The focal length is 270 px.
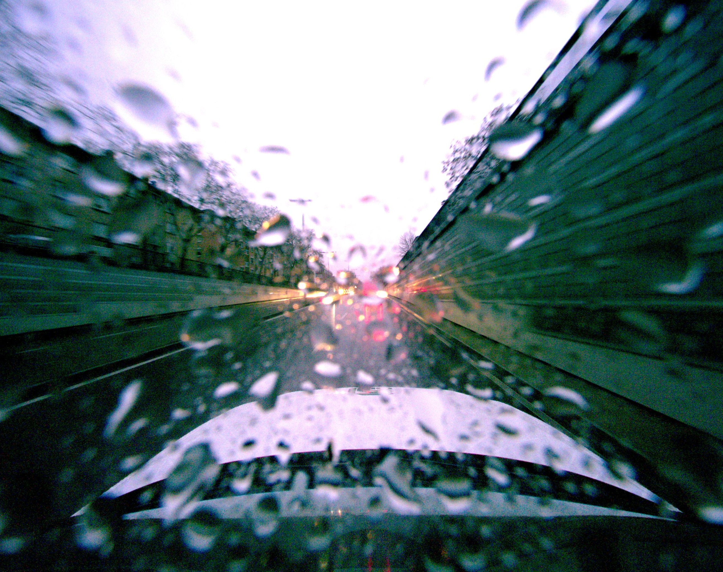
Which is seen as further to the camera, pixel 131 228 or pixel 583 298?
pixel 131 228

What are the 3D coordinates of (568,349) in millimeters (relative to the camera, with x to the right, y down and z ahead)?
(2895, 918, 3874)

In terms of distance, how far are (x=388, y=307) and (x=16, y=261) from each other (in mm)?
21183

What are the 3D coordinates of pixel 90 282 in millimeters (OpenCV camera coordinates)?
(-13777, -81, 13490)

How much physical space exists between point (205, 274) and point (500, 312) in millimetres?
23398

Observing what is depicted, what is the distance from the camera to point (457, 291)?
29.0 ft

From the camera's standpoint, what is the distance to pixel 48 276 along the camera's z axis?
1179 centimetres

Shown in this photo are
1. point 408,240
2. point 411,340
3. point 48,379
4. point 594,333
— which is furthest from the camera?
point 408,240

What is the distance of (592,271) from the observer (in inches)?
136

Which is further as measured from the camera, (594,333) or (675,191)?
(594,333)

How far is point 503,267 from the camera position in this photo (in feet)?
19.1

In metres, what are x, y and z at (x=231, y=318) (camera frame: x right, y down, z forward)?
(-5.95, 1.49, 11.87)

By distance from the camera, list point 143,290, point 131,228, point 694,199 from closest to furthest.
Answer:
point 694,199 → point 143,290 → point 131,228

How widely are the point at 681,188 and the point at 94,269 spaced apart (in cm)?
2023

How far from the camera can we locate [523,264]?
16.4ft

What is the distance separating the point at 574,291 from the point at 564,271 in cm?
33

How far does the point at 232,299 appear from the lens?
27116 mm

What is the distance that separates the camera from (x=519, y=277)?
5.14m

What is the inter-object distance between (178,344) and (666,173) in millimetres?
8953

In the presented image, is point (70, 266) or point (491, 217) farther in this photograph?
point (70, 266)

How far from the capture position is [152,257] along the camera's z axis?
114 feet

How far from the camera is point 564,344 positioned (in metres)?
3.93

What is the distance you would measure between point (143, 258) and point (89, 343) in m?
24.7
